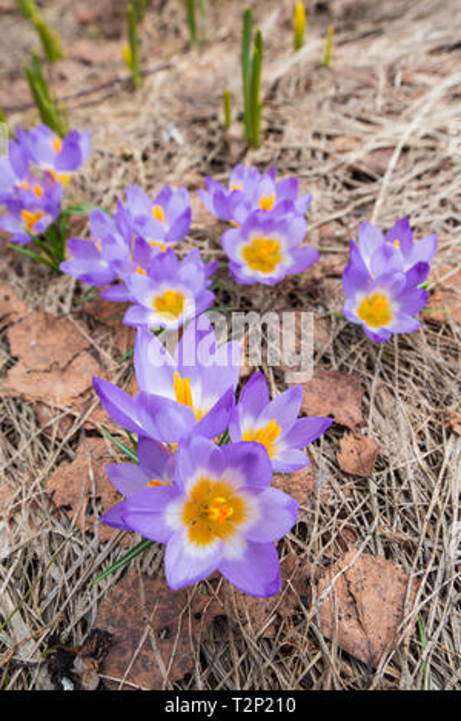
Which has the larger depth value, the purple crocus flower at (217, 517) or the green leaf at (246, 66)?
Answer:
The green leaf.
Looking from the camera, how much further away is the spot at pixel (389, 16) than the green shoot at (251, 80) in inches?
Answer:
4.1 inches.
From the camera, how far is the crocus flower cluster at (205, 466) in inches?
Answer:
8.4 inches.
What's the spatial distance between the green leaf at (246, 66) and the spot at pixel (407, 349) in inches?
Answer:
7.5 inches.
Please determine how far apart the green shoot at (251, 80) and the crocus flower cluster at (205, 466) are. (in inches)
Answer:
9.7 inches.
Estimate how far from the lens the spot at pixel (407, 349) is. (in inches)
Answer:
12.2 inches.
